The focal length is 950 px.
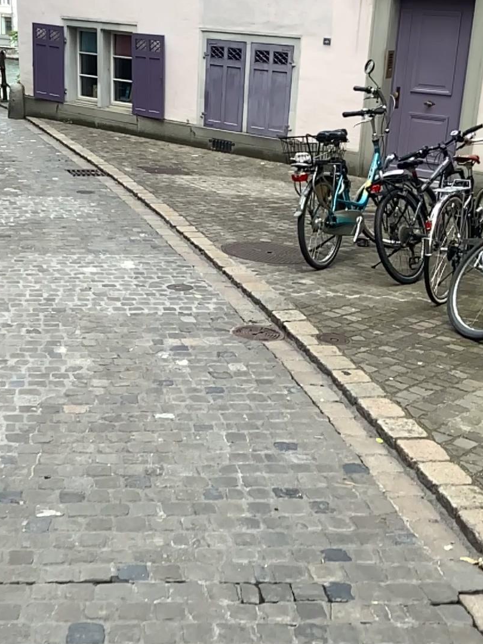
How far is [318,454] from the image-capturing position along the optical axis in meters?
3.82

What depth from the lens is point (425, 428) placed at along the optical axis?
4.08 meters

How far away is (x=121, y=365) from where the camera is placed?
466 cm

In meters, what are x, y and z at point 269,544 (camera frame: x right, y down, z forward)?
(0.09, 0.72, 3.08)

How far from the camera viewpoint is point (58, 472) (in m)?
3.46

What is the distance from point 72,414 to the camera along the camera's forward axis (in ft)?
13.1

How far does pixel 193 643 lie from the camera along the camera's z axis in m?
2.51

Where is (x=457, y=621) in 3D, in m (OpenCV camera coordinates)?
(0.61, 0.85, 2.73)

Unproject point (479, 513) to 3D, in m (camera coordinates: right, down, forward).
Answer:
(0.82, 0.66, 3.32)

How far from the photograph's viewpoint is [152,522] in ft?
10.4

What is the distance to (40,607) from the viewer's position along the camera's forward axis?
2608 millimetres

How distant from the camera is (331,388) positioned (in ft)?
14.9
